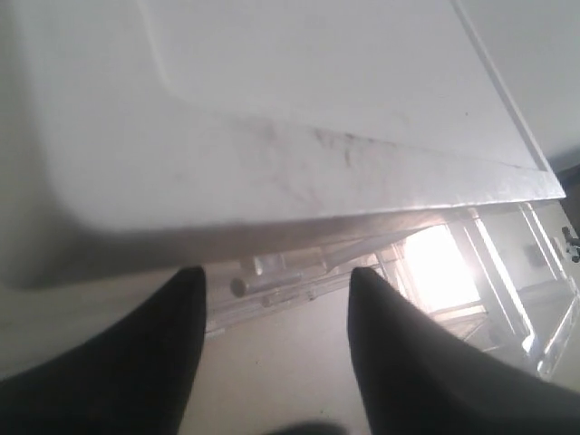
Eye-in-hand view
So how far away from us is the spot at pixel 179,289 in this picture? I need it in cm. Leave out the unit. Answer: 9.8
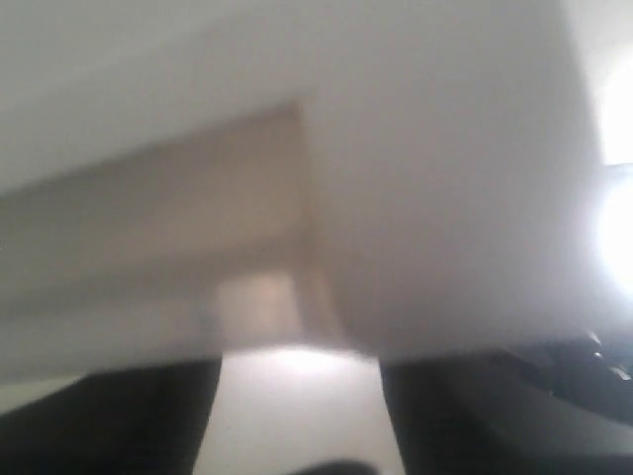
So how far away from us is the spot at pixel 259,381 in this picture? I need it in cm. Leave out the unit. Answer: 43.5
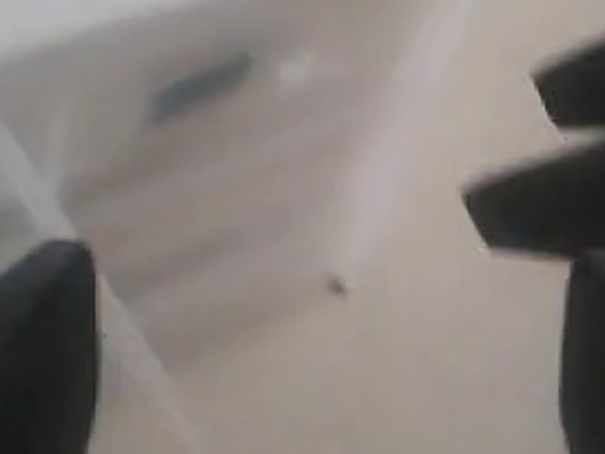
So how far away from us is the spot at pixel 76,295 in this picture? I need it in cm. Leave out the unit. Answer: 11.0
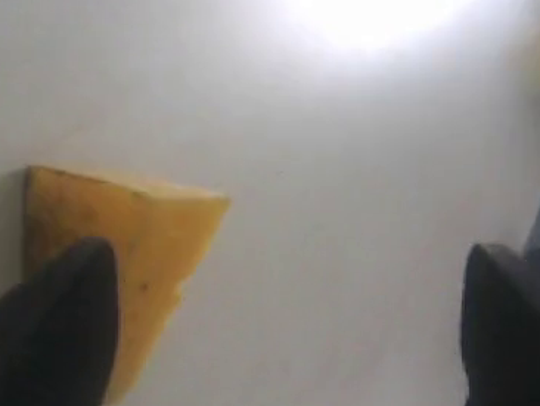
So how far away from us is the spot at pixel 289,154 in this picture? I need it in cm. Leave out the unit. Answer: 32.7
